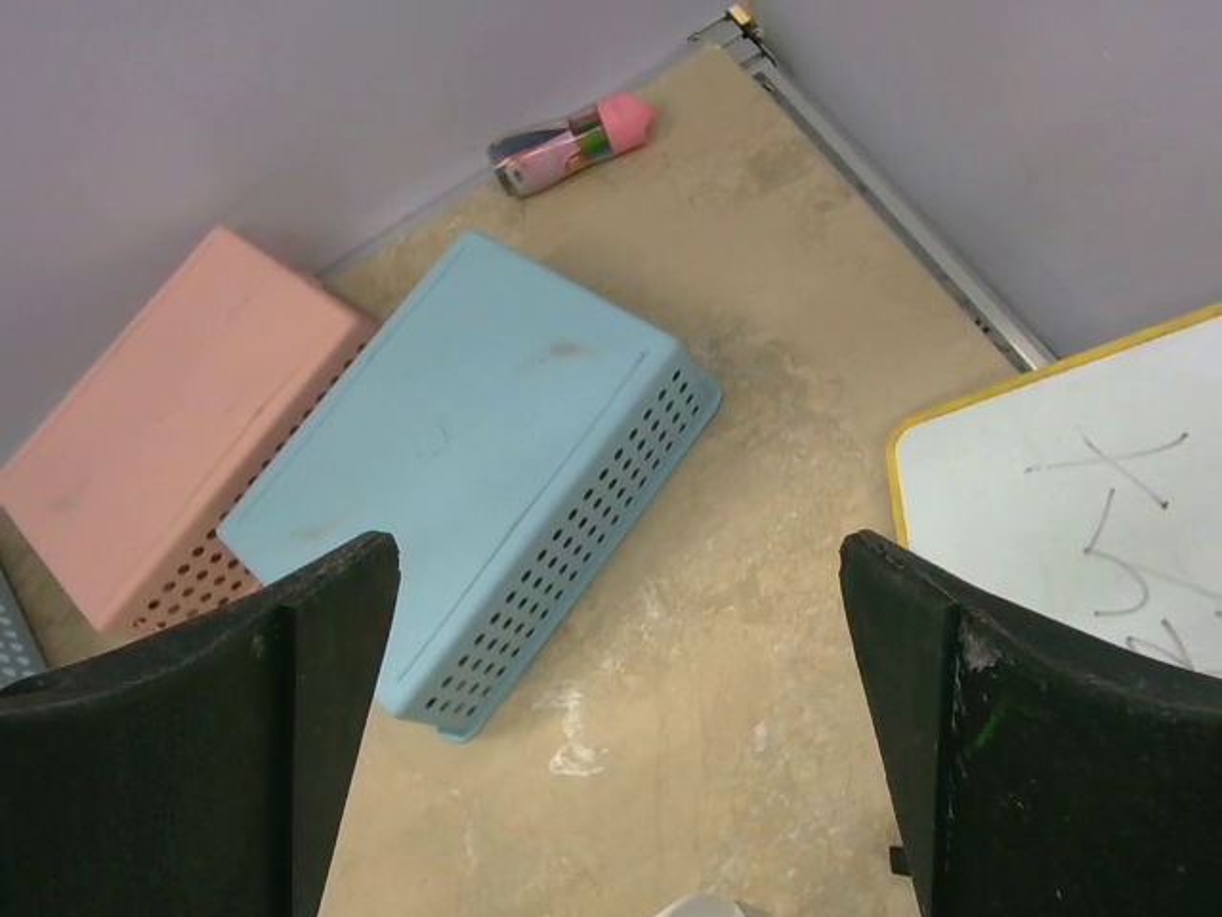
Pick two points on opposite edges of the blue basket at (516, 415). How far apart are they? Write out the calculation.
Real size ≈ 21.1 cm
Edges: (346, 374), (593, 576)
Size in pixels = √((593 - 346)² + (576 - 374)²) = 319 px
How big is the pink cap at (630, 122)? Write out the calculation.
Real size ≈ 4.1 cm
Edges: (619, 94), (639, 145)
Size in pixels = √((639 - 619)² + (145 - 94)²) = 55 px
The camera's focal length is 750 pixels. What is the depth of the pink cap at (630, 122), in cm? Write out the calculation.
Distance from the camera = focal length · real size / size in pixels = 750 · 4.1 / 55 = 55.9 cm
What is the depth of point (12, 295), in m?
0.58
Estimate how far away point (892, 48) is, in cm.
49.0
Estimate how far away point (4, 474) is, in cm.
55.9
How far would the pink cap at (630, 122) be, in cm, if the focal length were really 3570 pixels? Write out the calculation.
Distance from the camera = focal length · real size / size in pixels = 3570 · 4.1 / 55 = 266.1 cm
